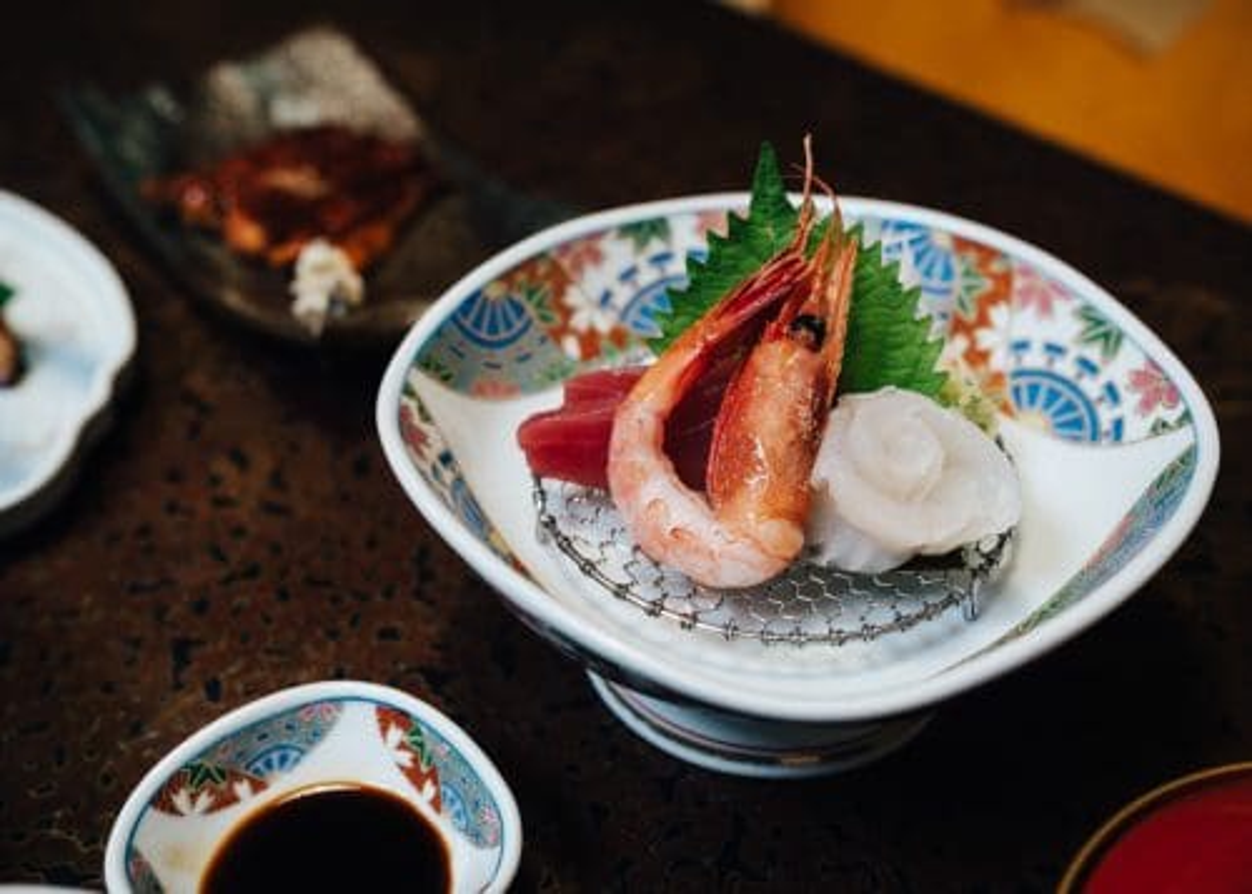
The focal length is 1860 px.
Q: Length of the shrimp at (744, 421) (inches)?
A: Estimated 3.4 in.
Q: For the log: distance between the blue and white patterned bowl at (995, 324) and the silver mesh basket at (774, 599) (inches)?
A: It comes to 3.7 in.
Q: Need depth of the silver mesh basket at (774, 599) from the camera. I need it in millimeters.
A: I'd say 381 mm.
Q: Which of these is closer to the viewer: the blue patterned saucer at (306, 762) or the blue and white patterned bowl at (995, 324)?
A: The blue patterned saucer.
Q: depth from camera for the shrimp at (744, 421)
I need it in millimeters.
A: Somewhere near 374 mm.
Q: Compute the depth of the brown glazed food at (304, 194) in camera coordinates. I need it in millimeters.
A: About 535 mm from the camera.
